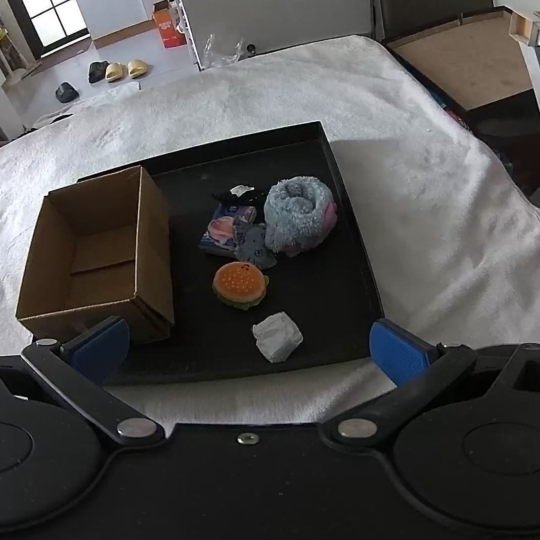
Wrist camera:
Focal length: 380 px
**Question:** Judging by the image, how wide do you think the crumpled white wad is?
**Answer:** About 4.2 cm

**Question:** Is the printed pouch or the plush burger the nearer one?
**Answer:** The plush burger

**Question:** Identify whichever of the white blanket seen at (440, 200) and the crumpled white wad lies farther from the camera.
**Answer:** The white blanket

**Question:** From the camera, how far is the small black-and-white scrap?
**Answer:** About 45.8 cm

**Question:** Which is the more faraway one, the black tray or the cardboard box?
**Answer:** The cardboard box

